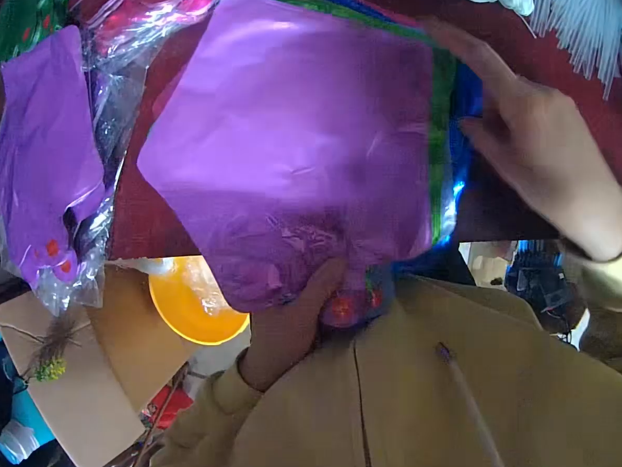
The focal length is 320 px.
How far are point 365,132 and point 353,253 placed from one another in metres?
0.088

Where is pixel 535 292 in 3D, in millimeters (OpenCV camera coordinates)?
(477, 119, 554)

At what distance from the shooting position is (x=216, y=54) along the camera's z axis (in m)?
0.209

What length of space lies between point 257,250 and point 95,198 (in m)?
0.161

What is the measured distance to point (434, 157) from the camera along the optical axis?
0.693 ft

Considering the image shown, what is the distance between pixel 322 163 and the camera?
225 mm

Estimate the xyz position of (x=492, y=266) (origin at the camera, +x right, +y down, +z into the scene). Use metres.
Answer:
(0.356, 0.061, 0.556)

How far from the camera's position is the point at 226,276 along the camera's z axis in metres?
0.236

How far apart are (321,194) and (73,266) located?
0.236 meters

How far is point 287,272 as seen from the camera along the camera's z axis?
0.233 metres

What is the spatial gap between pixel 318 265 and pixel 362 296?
4.0cm

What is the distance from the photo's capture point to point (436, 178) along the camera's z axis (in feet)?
0.699

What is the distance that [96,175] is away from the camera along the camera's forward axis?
0.768ft

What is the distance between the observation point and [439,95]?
0.672ft

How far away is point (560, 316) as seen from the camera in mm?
497

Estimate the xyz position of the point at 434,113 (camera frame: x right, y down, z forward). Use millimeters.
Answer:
(86, -87, 207)
